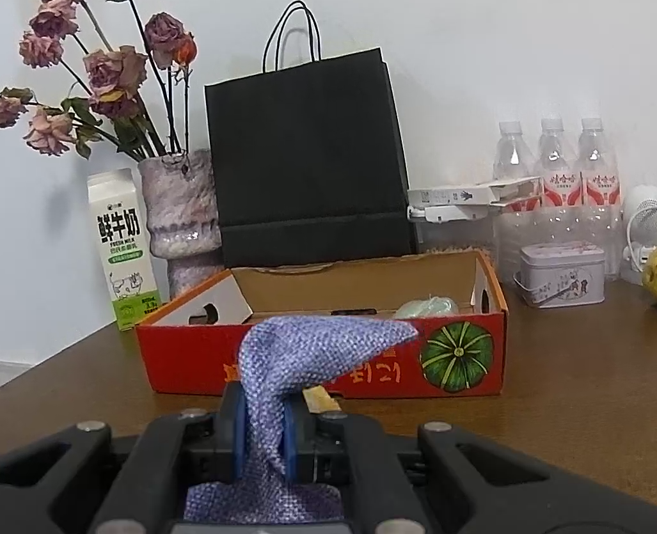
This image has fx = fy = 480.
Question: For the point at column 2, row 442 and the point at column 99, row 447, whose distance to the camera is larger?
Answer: the point at column 2, row 442

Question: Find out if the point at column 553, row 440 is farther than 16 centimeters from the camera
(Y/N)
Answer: Y

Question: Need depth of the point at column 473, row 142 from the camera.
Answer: ~63.3 centimeters

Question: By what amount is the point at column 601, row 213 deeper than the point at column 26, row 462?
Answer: ~49.5 centimeters

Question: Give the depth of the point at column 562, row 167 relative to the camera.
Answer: ~57.8 centimeters

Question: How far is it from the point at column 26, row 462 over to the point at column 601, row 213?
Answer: ~65.8 centimeters

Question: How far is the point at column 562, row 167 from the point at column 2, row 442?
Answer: ~71.8 centimeters

